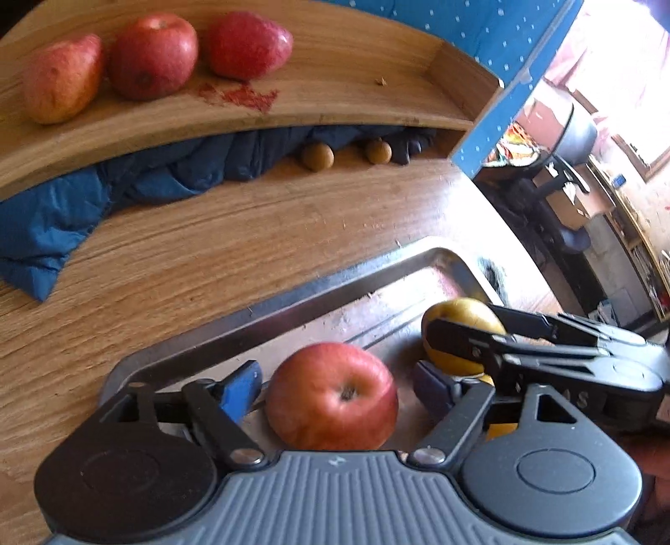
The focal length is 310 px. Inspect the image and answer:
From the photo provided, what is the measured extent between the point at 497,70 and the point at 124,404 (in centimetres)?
53.7

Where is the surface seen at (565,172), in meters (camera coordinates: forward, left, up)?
(1.039, -1.030, 0.537)

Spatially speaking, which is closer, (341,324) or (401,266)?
(341,324)

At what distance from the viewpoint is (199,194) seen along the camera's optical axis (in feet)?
0.711

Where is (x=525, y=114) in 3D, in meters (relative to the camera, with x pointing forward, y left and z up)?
(1.863, -1.530, 1.440)

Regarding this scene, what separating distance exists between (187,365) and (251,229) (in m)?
0.111

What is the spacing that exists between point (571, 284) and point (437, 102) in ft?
7.432

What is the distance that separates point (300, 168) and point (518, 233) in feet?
5.659

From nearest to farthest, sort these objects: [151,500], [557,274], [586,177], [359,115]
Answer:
[151,500] < [359,115] < [586,177] < [557,274]

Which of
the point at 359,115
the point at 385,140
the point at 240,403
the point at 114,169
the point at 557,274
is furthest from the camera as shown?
the point at 557,274

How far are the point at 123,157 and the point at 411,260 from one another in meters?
0.228

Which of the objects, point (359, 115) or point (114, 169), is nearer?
point (114, 169)

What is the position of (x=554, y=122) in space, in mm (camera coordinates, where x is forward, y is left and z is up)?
(1645, -1646, 1277)

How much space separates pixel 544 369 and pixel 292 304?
0.140m

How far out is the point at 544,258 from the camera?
170.3 cm

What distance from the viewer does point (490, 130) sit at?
443 mm

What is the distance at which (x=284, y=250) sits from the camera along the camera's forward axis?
22.0 cm

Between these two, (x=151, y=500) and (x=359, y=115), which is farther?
(x=359, y=115)

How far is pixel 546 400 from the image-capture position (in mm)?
77

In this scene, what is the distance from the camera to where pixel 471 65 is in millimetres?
283

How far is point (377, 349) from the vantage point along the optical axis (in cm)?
20.7

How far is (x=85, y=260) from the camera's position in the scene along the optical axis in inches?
6.29

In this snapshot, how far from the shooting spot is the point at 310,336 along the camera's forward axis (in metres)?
0.195
